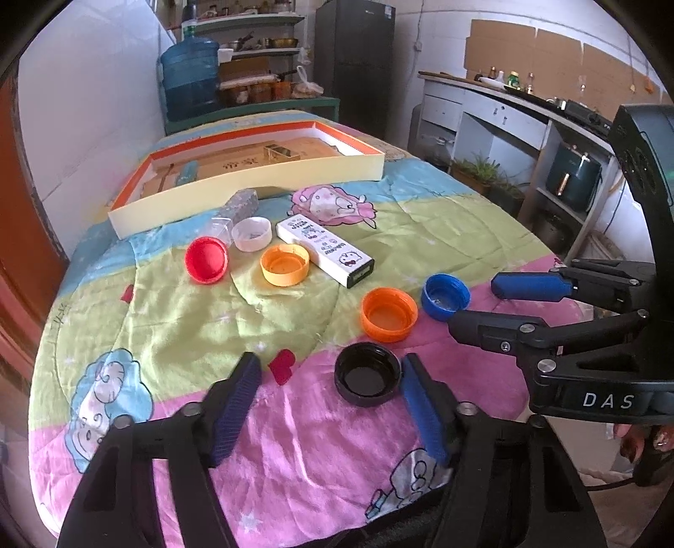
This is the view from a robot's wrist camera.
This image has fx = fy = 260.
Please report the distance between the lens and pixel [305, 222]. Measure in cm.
19.1 cm

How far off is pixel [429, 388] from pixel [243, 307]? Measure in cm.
11.0 cm

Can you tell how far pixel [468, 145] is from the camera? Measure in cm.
117.6 cm

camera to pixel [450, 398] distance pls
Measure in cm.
7.8 cm

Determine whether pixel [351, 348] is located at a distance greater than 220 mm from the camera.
no

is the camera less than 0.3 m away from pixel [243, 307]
yes

